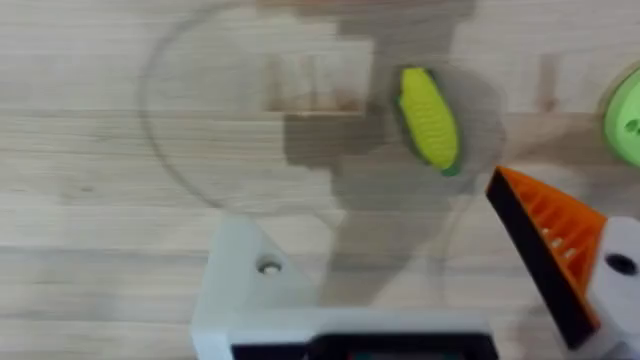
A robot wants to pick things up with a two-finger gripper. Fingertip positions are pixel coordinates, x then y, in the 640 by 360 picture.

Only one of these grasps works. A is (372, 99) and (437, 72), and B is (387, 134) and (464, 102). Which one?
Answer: B

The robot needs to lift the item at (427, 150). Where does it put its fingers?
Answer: [[396, 136], [459, 112]]

